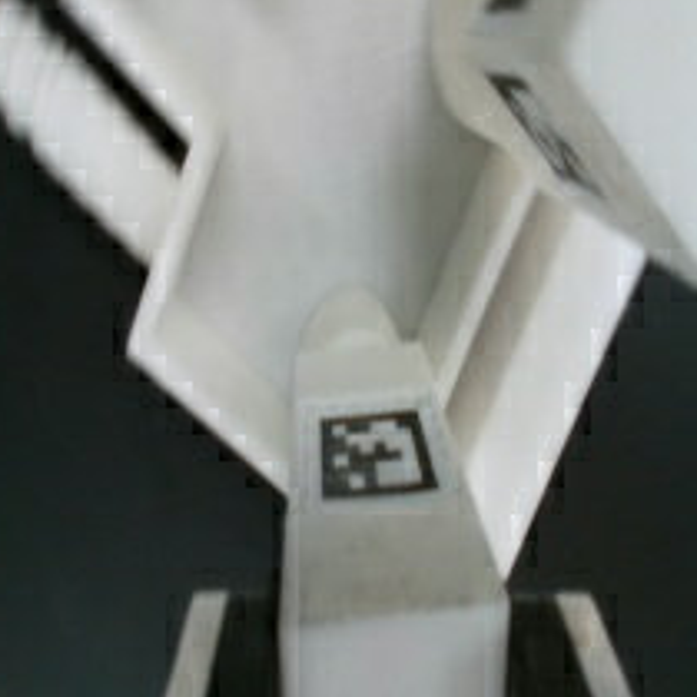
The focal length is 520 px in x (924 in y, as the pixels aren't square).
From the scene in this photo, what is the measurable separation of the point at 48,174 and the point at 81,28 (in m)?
0.02

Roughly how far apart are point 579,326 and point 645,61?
0.07m

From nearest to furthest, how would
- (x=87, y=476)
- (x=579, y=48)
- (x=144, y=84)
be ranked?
(x=579, y=48) → (x=144, y=84) → (x=87, y=476)

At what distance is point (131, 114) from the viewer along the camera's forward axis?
14.1 centimetres

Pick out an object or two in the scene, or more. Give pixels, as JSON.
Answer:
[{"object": "white block", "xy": [380, 532]}]

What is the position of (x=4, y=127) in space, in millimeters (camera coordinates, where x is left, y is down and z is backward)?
(91, -33, -140)

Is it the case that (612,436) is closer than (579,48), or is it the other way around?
(579,48)

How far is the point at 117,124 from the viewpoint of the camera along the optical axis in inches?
5.26

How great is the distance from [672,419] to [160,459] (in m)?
0.16

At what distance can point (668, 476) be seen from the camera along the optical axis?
0.572 feet

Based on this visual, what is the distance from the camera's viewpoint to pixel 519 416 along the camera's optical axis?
135 mm

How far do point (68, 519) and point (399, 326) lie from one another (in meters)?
0.10

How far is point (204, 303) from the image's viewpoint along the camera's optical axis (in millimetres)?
151

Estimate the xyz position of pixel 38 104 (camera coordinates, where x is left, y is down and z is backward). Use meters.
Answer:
(0.076, -0.034, -0.130)

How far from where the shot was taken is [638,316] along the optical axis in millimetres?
164

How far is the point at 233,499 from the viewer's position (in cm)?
16.3

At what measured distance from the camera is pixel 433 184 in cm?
15.0

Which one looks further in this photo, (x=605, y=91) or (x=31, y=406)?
(x=31, y=406)
